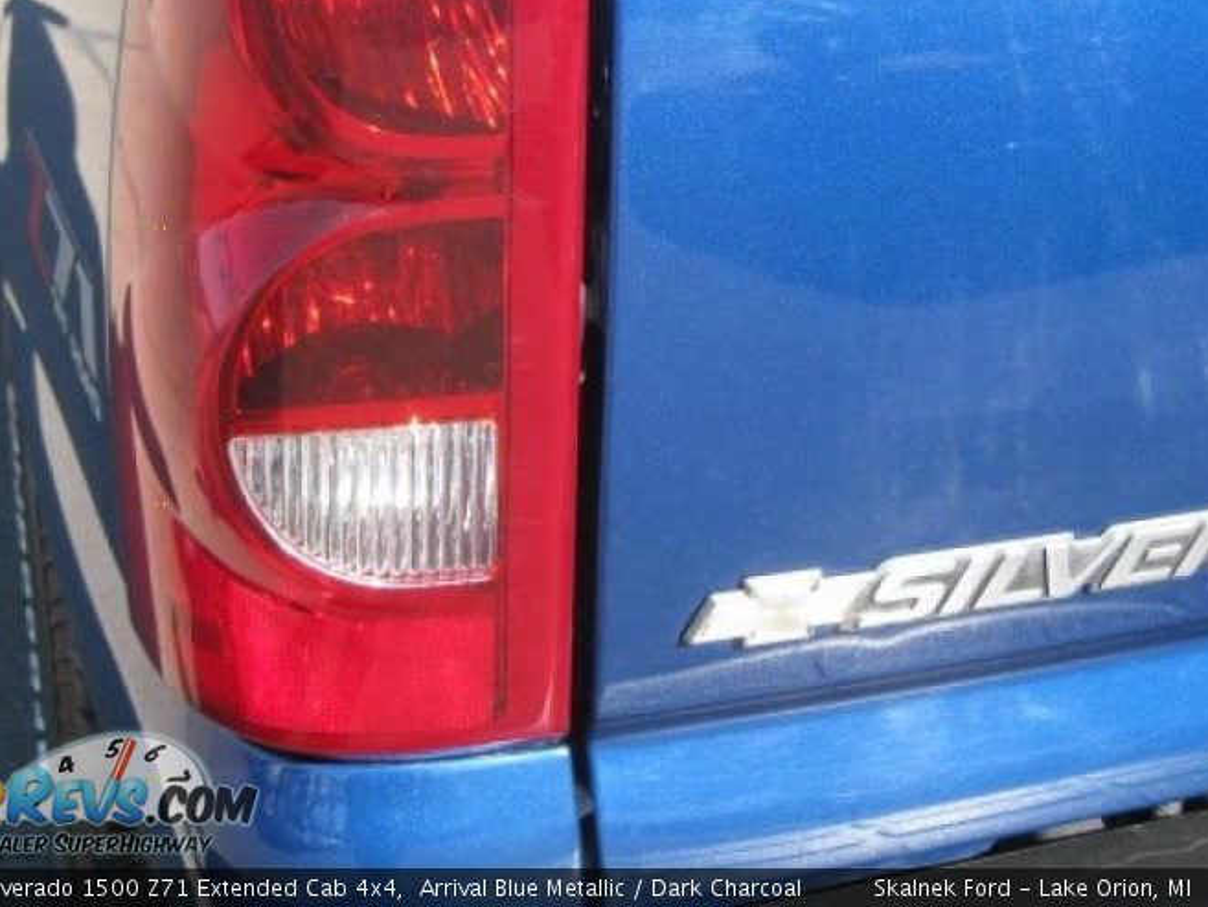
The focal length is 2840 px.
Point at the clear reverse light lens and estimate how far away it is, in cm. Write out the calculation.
Pixel: (381, 499)
Endpoints: (238, 477), (497, 514)
Size in the image = √((497 - 238)² + (514 - 477)²) = 262 px
True size ≈ 10.7 cm
Depth = focal length × true size / size in the image = 2840 × 10.7 / 262 = 116.0 cm
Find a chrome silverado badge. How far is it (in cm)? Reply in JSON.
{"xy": [1087, 560], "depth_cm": 124.6}
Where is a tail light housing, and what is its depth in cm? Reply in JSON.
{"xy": [361, 206], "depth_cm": 111.9}
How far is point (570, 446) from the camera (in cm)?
115.3
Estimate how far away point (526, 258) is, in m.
1.13
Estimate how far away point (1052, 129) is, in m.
1.15
